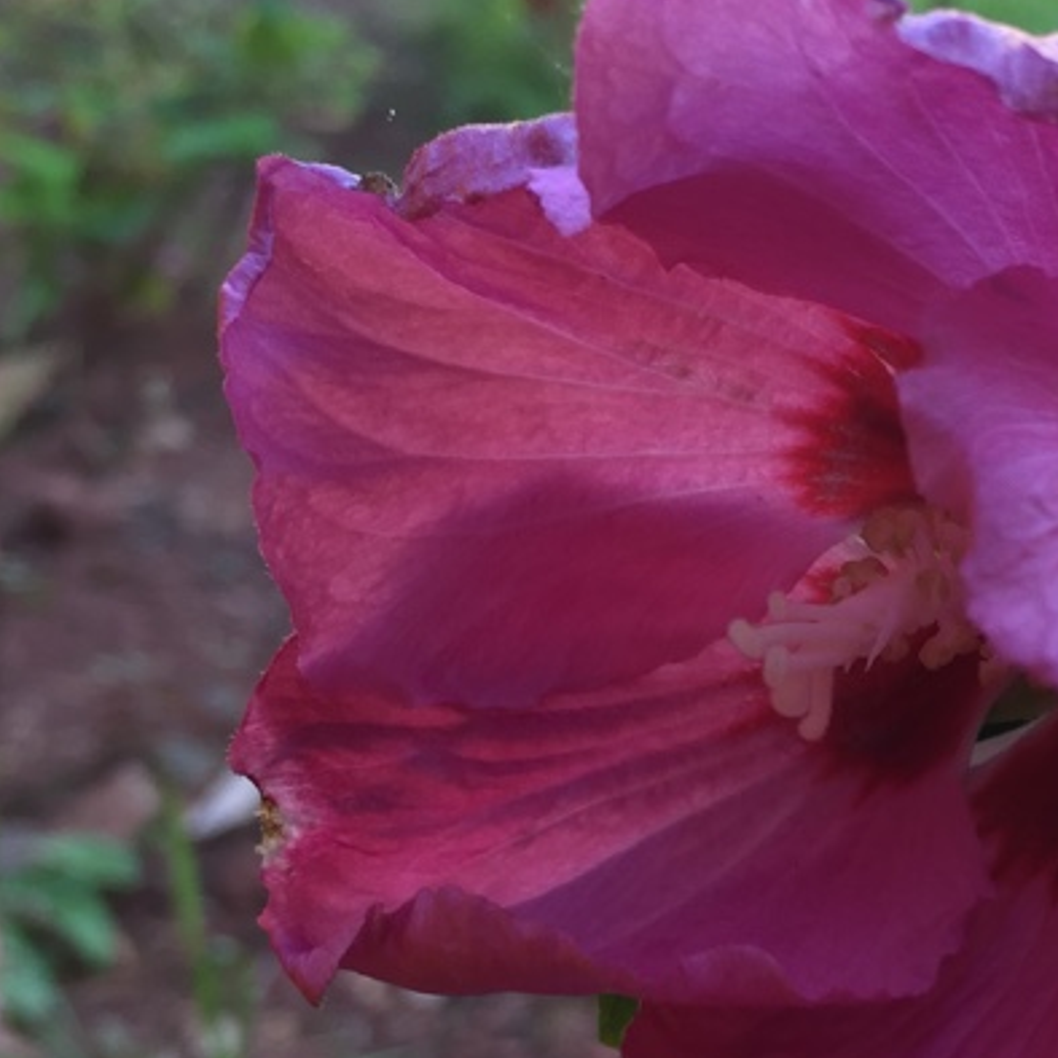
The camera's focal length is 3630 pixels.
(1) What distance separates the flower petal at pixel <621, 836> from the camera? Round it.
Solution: About 24 centimetres.
